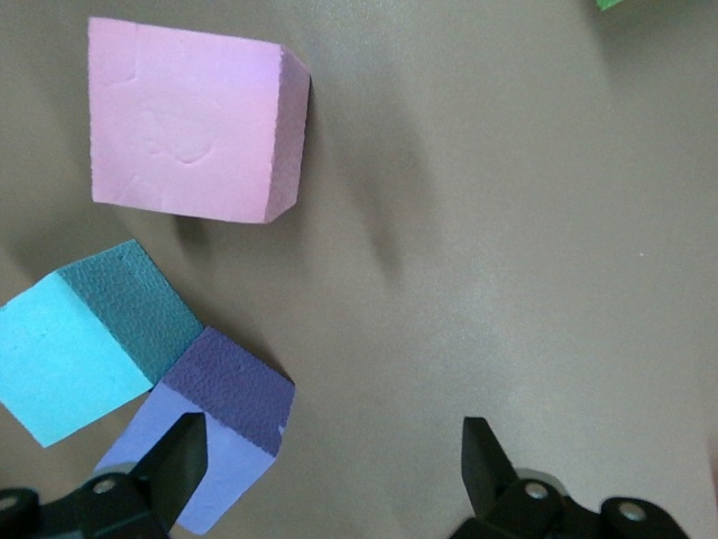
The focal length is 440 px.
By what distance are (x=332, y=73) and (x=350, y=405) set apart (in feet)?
0.567

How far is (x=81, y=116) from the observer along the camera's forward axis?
8.01 inches

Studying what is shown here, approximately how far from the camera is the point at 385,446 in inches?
9.99

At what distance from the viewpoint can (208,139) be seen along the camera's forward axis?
14.8 cm

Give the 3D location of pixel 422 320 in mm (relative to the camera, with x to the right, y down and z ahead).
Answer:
(32, 24, 230)

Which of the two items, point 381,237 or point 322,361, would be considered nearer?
point 381,237

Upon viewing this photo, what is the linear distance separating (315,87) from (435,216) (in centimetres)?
8.2

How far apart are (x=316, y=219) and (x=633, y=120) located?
15.5cm

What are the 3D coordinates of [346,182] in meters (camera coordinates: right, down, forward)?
(-0.008, -0.044, 0.210)

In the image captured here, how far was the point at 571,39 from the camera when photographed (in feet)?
0.622

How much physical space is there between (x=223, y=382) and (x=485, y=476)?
0.129m

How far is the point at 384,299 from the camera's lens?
0.227 metres

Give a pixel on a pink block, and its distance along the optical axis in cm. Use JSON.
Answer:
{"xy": [192, 125], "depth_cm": 14.7}

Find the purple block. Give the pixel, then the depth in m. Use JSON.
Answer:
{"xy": [214, 431], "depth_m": 0.184}

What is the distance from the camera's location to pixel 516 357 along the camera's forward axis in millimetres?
235

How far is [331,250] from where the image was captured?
0.722ft

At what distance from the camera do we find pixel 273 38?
192 millimetres

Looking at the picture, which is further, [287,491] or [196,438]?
[287,491]

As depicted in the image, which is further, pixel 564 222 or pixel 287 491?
pixel 287 491
